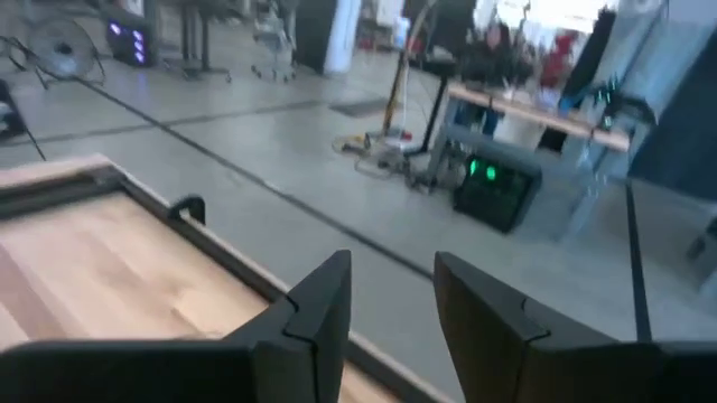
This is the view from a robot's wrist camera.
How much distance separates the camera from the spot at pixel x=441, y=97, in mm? Somewhere near 3406 mm.
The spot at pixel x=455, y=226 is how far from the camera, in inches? The spot at pixel x=455, y=226 sits about 102.8 in away.
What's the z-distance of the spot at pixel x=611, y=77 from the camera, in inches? Roughly 122.2 in from the viewpoint.
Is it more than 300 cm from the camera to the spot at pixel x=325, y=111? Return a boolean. True
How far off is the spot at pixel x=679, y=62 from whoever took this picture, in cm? The depth is 319.0 cm.
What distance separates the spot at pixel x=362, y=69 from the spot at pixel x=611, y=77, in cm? The distance is about 359.3 cm.
